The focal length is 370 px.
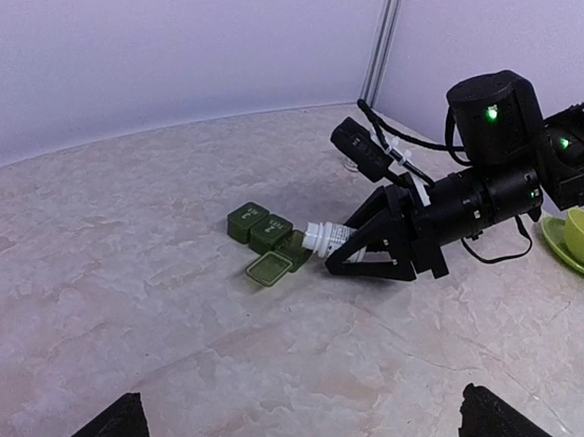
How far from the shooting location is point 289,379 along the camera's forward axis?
0.849 ft

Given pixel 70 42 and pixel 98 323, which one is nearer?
pixel 98 323

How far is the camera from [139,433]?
0.087 metres

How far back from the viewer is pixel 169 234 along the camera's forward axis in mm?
369

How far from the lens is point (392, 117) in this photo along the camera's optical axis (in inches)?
35.61

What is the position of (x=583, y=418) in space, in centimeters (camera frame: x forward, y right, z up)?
(23.9, 27.6, -18.8)

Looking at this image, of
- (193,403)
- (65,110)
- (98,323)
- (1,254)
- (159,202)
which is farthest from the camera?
(65,110)

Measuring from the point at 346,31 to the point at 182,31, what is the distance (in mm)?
387

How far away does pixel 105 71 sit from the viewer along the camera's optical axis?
49.5 centimetres

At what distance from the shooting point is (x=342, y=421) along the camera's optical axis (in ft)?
0.769

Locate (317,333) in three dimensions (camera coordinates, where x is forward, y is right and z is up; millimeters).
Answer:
(298, 21, -95)

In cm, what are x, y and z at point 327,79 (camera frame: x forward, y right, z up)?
(80.7, 7.9, 31.7)

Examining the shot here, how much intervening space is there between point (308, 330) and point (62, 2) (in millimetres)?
526

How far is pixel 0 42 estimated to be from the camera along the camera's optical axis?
360mm

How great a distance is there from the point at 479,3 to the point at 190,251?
748 millimetres

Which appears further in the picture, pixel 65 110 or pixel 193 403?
pixel 65 110

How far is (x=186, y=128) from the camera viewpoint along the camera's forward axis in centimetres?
58.7

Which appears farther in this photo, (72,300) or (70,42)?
(70,42)

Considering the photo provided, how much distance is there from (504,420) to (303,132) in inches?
24.08

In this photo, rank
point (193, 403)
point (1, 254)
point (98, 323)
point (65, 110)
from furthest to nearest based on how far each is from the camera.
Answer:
point (65, 110) → point (1, 254) → point (98, 323) → point (193, 403)

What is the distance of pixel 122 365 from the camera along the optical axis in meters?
0.241

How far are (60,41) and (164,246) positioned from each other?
1.173 feet

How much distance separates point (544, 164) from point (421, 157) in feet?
1.335
